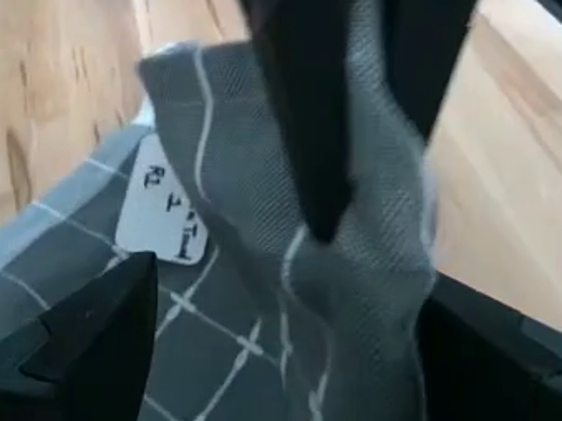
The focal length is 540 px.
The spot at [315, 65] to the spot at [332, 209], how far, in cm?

2

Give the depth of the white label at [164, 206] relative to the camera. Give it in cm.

22

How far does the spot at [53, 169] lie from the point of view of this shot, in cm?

24

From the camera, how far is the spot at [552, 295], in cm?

20

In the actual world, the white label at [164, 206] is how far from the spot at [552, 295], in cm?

15

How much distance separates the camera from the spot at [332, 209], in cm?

9

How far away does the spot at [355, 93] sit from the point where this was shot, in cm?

8

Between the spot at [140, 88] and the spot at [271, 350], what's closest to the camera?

spot at [271, 350]

